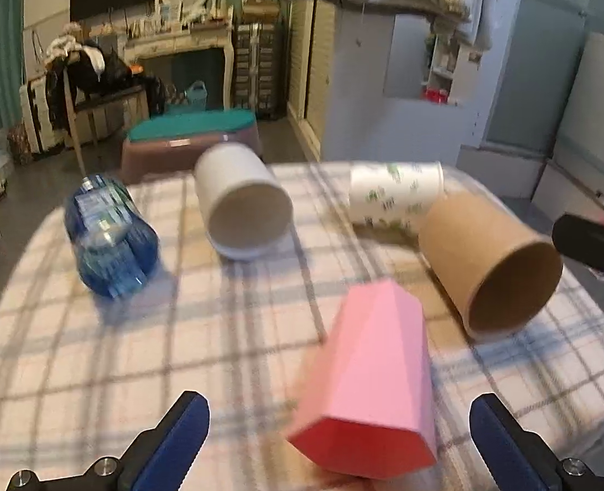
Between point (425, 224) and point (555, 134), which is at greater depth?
Point (555, 134)

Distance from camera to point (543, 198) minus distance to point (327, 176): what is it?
~108.1 centimeters

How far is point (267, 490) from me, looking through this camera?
~13.7 centimeters

